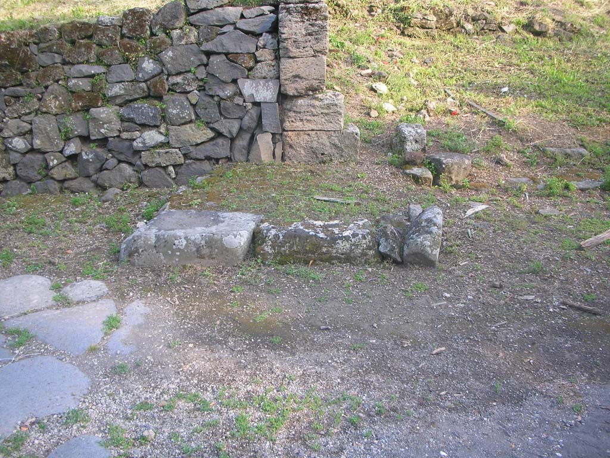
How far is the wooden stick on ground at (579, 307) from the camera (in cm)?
382.0
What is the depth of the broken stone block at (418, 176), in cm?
614.5
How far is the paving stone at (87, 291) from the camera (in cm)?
409.8
